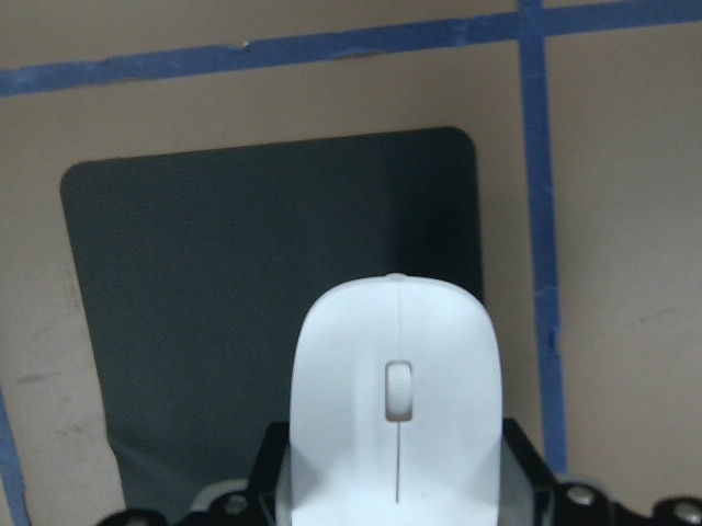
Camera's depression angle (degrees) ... 80
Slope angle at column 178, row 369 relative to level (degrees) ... 1
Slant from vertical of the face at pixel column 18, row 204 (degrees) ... 90
